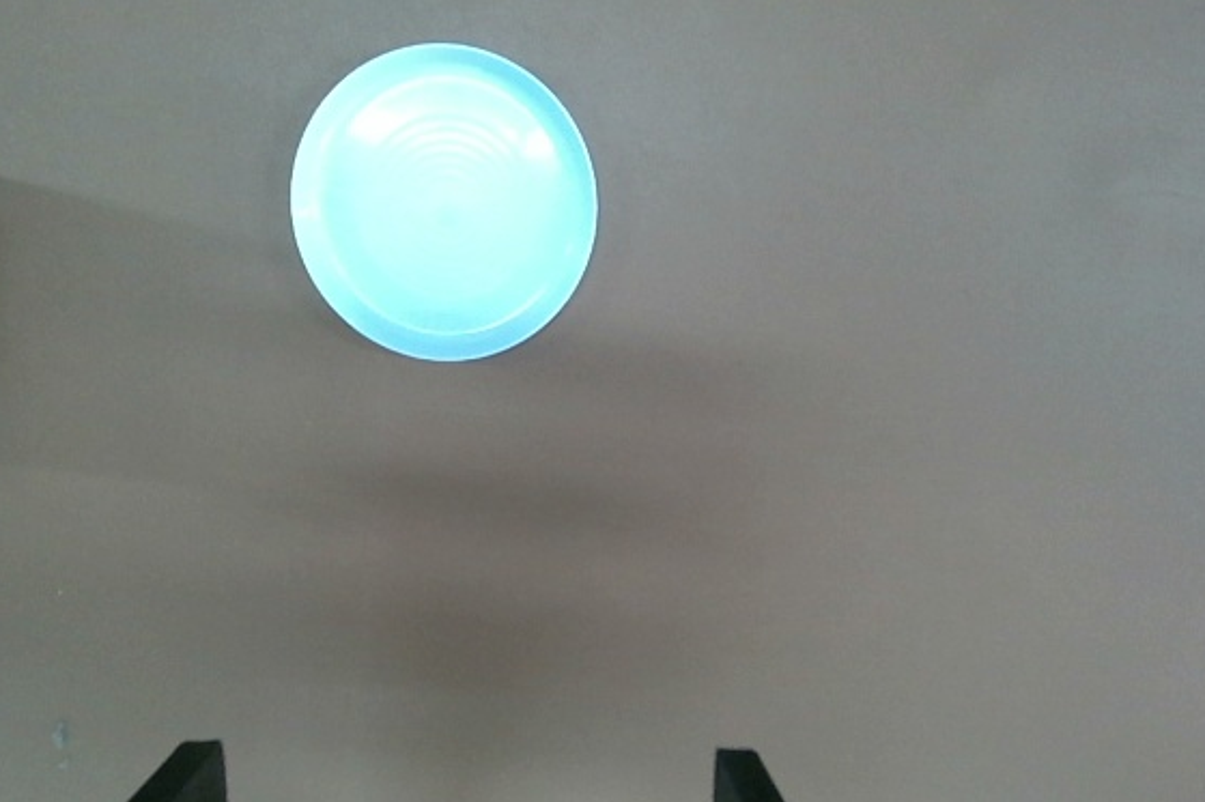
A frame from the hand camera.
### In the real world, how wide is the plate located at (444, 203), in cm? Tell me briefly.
The width across the plate located at (444, 203) works out to 18.7 centimetres.

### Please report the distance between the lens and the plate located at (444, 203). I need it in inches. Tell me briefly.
The plate located at (444, 203) sits 20.4 inches from the camera.

